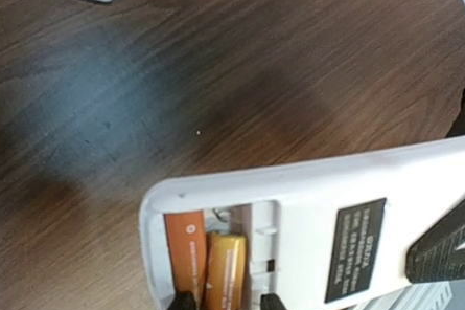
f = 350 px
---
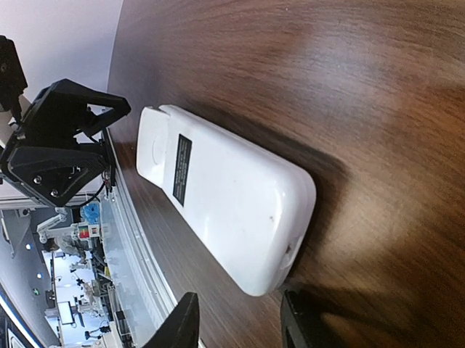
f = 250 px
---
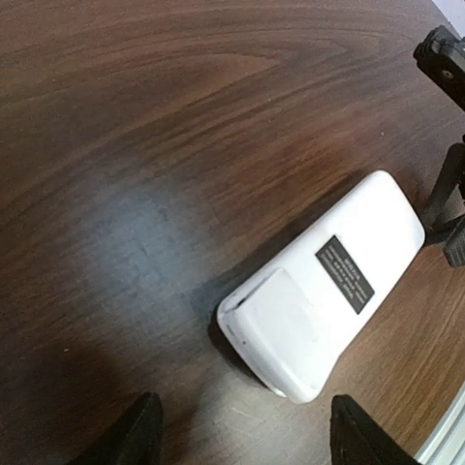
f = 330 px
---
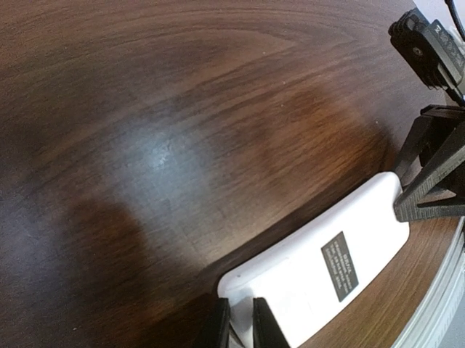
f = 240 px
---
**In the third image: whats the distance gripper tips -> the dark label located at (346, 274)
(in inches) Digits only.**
3.2

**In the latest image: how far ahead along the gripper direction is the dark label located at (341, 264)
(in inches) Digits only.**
0.9

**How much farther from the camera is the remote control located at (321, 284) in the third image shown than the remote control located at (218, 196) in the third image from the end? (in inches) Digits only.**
1.7

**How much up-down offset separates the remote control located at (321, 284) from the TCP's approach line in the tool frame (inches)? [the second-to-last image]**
up 0.4

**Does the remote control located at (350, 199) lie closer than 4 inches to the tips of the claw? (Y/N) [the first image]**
Y

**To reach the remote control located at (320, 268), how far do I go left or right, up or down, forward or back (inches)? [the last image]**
right 1.5, up 0.2, forward 0.7

